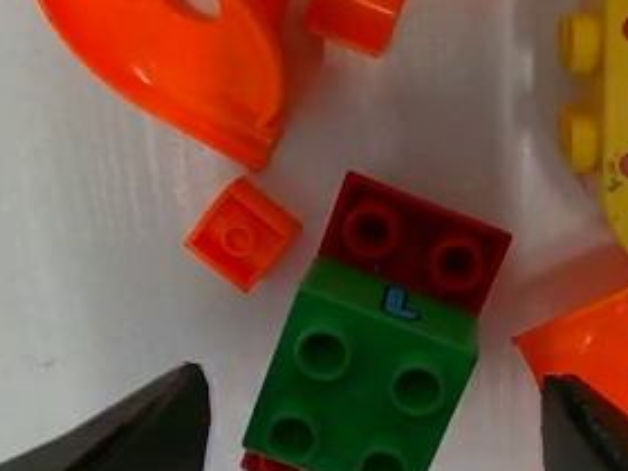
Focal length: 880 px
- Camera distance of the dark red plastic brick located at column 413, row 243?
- 6.1 inches
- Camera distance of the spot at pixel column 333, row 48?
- 6.6 inches
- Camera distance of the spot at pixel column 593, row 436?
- 4.4 inches
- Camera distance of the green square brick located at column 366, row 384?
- 5.6 inches
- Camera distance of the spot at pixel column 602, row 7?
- 5.2 inches
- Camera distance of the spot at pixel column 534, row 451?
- 7.2 inches
